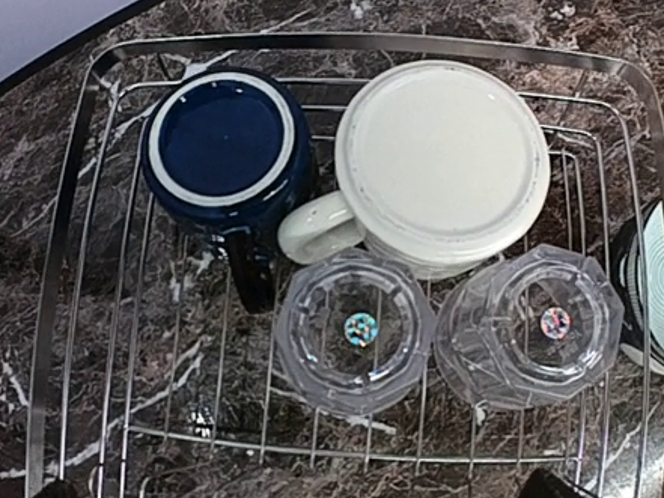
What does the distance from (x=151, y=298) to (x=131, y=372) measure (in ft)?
0.17

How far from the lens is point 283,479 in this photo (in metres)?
0.30

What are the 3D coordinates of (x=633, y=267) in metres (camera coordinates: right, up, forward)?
(0.165, -0.010, 0.250)

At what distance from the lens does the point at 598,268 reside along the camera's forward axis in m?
0.21

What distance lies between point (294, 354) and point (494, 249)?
96 millimetres

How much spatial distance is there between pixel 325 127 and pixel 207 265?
0.411 ft

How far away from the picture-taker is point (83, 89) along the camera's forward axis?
0.24m

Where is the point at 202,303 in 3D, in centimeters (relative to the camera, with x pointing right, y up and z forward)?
(-8.5, -3.6, 33.1)

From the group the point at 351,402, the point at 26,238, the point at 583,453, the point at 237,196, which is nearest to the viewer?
the point at 351,402

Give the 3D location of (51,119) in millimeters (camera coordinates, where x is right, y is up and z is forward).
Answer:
(-227, 106, 370)

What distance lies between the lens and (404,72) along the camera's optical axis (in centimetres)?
23.8

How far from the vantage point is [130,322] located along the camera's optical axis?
1.082 ft

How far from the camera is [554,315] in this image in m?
0.21

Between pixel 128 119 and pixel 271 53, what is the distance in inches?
4.73

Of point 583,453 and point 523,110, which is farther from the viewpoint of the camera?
point 583,453

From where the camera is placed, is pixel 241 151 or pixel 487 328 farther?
pixel 241 151

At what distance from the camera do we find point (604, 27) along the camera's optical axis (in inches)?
14.32

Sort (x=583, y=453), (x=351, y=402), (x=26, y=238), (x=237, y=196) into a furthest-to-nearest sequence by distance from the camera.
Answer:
(x=26, y=238) > (x=583, y=453) > (x=237, y=196) > (x=351, y=402)

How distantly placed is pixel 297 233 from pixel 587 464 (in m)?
0.24

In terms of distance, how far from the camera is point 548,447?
11.73 inches

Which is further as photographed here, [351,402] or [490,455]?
[490,455]

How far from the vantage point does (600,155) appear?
1.099ft

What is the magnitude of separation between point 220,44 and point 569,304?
21.2 centimetres
